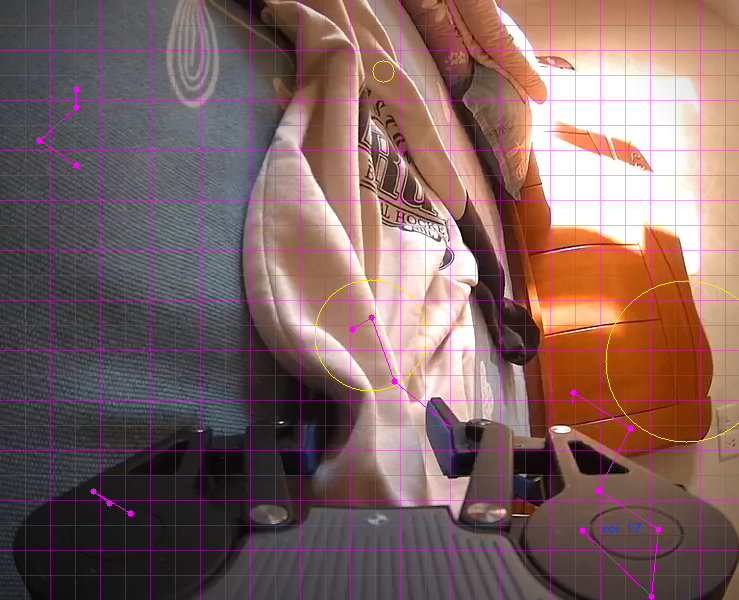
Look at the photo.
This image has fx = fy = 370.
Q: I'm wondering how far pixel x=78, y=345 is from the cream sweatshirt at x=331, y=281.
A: 9.4 centimetres
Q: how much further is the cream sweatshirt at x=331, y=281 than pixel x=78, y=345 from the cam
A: 6.6 centimetres
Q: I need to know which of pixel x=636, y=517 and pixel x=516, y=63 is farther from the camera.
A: pixel x=516, y=63
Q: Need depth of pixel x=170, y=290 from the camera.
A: 11.0 centimetres
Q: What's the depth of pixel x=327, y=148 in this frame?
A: 19.0 centimetres
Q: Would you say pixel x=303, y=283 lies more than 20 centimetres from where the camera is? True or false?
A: false
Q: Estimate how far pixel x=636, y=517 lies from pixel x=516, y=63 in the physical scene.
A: 115.6 centimetres
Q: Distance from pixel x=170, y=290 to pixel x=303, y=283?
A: 5.1 centimetres
